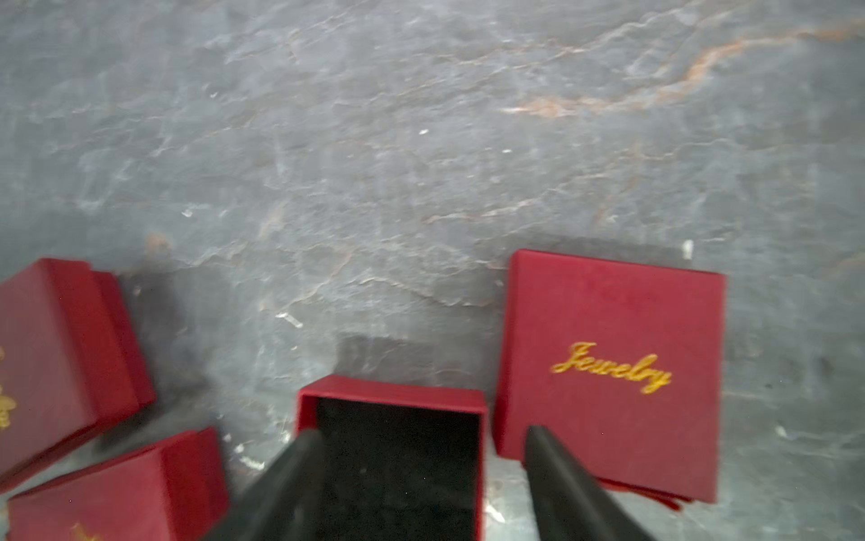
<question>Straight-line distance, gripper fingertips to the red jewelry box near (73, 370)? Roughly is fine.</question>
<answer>About 0.17 m.</answer>
